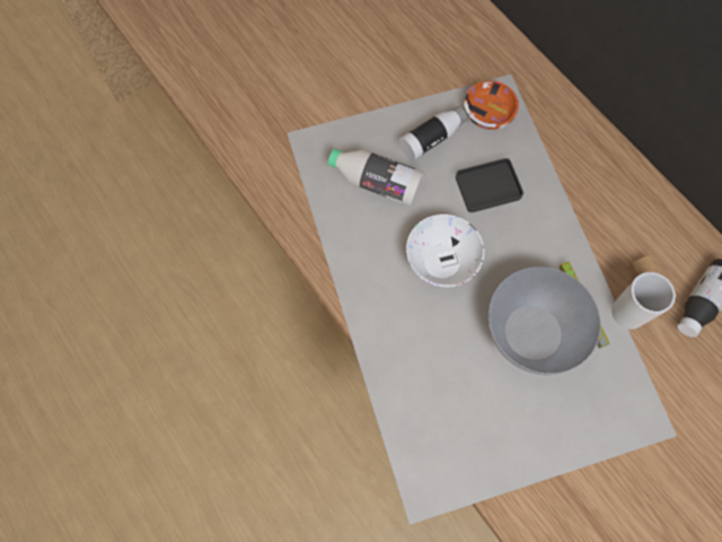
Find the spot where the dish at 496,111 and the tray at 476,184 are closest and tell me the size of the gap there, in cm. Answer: about 5.4 centimeters
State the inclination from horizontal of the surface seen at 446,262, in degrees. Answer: about 0 degrees
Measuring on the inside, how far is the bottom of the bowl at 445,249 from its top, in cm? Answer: about 4.9 centimeters
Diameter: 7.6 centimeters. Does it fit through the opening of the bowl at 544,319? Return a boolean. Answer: true
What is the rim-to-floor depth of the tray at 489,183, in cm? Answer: about 1.3 centimeters
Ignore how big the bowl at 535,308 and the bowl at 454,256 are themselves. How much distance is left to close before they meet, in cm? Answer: about 4.2 centimeters
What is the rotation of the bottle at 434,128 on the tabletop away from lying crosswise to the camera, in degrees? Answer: about 36 degrees
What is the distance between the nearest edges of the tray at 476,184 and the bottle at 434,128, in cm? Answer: about 5.7 centimeters
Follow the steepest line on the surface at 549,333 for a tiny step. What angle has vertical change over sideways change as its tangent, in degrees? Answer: about 0 degrees
